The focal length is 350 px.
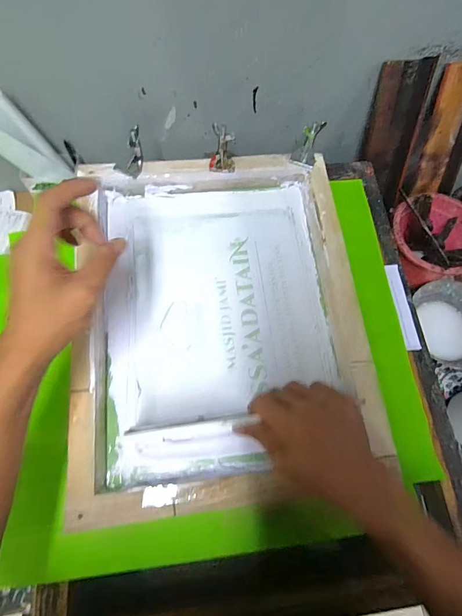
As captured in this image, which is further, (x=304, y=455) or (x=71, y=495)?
(x=71, y=495)

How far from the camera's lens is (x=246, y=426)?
0.348 meters

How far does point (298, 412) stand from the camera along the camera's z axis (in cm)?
30.9

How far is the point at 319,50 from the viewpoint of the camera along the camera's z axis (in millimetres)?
530

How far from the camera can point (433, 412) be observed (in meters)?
0.442

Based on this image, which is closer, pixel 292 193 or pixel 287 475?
pixel 287 475

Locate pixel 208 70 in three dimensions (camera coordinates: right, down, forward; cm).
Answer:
(-3.4, -36.2, 52.8)

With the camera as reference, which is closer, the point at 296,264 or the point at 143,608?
the point at 143,608

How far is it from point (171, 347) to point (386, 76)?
0.530 meters

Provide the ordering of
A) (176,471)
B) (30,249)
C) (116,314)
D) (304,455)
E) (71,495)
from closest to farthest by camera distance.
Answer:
(30,249) < (304,455) < (71,495) < (176,471) < (116,314)

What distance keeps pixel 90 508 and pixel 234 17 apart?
641 mm

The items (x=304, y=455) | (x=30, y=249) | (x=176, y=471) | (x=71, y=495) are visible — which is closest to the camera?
(x=30, y=249)

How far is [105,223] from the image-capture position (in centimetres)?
50.7

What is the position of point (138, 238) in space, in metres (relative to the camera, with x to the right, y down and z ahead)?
(-0.134, -0.100, 0.503)

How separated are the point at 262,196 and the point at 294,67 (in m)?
0.207

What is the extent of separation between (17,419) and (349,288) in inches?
15.43

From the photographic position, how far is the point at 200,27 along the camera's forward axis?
0.491 metres

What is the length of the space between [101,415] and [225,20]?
0.556 m

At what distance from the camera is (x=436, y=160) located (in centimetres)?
62.7

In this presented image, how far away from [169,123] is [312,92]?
247mm

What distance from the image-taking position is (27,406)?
29.5 centimetres

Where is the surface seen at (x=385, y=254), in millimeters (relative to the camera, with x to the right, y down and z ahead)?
(230, -79, 518)

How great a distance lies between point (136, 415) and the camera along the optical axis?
42.2 cm
